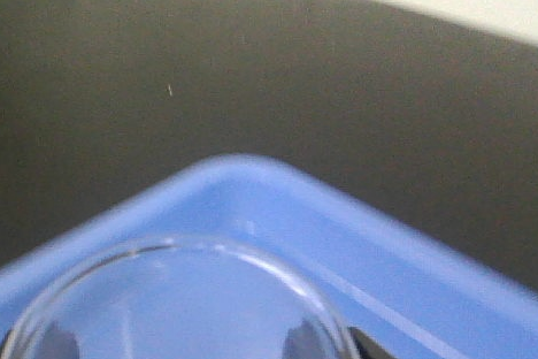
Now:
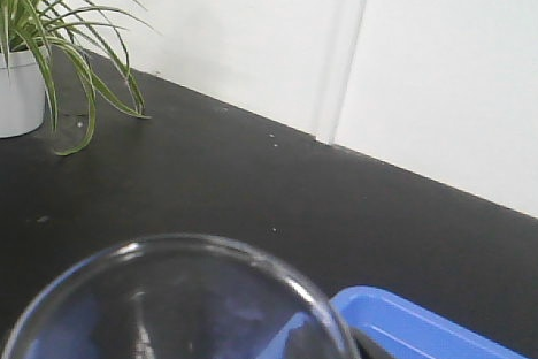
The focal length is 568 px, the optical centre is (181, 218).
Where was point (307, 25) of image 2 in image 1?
out of view
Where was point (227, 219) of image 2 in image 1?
[108, 80]
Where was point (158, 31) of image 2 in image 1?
out of view
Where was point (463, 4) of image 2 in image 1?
out of view
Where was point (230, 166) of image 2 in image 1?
[152, 16]
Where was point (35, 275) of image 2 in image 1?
out of view
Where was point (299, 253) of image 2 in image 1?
[195, 123]
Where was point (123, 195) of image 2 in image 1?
out of view
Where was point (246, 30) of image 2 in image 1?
out of view
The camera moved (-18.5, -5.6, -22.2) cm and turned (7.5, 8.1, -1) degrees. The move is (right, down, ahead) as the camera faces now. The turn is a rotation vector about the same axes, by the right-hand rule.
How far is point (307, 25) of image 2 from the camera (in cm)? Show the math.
In image 1: out of view, so can't triangulate
Depth by eye ≈ 89.8 cm
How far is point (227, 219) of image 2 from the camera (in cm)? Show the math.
In image 1: (108, 80)
Lens distortion: small
With the camera's turn undone = (108, 80) rotated by (-7.5, -8.1, 1) degrees = (29, 152)
Disparity in x = 29 - 227 = -198 px
Pixels from centre = 29 - 181 = -152 px
Depth = (focal length · move right - pixels from centre · move ahead) / disparity = (568 · (-18.5) - (-152) · (-22.2)) / (-198) = (-10508 - 3374.4) / (-198) = -13882.4 / (-198) = 70.1 cm
